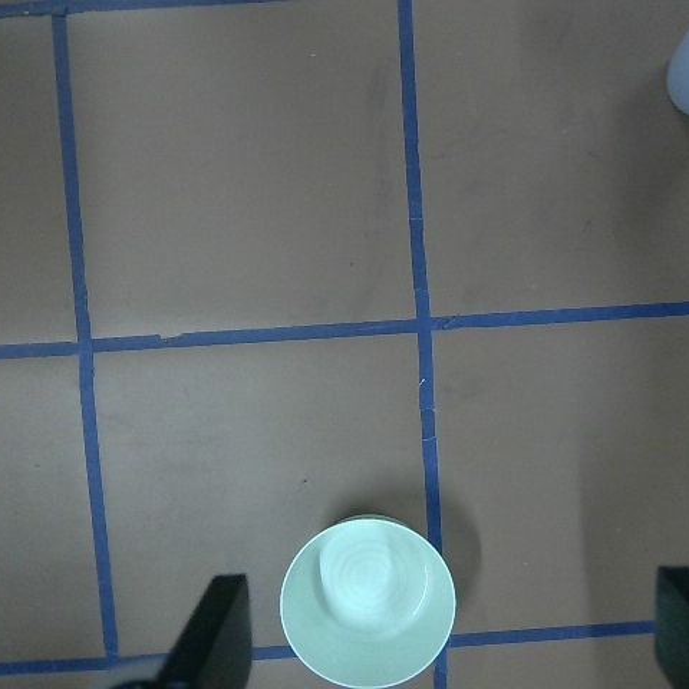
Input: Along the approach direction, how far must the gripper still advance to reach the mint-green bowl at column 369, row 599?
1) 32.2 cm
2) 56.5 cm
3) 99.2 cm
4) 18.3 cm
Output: 1)
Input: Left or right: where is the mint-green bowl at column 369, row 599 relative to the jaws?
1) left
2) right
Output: 1)
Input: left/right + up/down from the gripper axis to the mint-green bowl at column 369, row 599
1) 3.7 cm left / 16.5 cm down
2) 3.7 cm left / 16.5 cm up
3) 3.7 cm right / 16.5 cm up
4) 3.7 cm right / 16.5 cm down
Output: 1)
